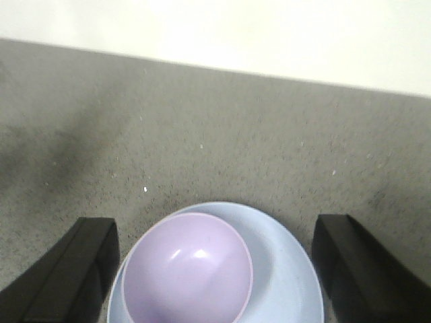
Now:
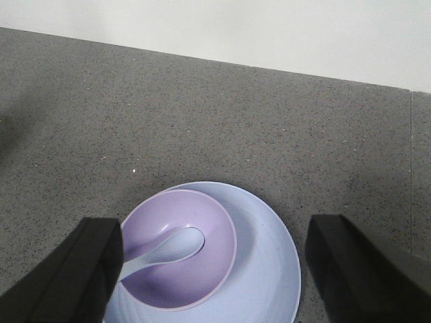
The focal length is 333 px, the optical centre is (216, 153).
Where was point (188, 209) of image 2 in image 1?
[201, 234]
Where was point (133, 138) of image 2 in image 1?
[144, 155]
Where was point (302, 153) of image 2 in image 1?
[322, 169]
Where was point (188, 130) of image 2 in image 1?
[201, 145]
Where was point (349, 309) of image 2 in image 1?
on the gripper
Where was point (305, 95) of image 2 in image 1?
[324, 106]
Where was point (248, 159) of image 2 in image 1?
[264, 176]
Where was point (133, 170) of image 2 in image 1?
[144, 189]
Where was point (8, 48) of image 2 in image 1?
[20, 61]
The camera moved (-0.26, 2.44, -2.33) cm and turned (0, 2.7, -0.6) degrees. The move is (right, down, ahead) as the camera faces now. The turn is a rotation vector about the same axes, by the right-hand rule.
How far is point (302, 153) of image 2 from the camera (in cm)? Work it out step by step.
Match in image 1: (322, 169)
Lens distortion: small
Corrected for the turn = (322, 169) rotated by (0, -2.7, 0.6) degrees = (305, 170)
Shift in y = 170 - 153 = 17 px
Pixels from centre = 170 - 153 = 17 px
Depth = (focal length * move down - pixels from centre * move ahead) / shift = (333 * 2.44 - 17 * (-2.33)) / 17 = (812.52 - (-39.61)) / 17 = 852.13 / 17 = 50.1 cm
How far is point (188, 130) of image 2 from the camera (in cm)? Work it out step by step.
Match in image 1: (201, 145)
Lens distortion: small
Corrected for the turn = (201, 145) rotated by (0, -2.7, 0.6) degrees = (185, 145)
Shift in y = 145 - 130 = 15 px
Pixels from centre = 145 - 153 = -8 px
Depth = (focal length * move down - pixels from centre * move ahead) / shift = (333 * 2.44 - (-8) * (-2.33)) / 15 = (812.52 - 18.64) / 15 = 793.88 / 15 = 52.9 cm
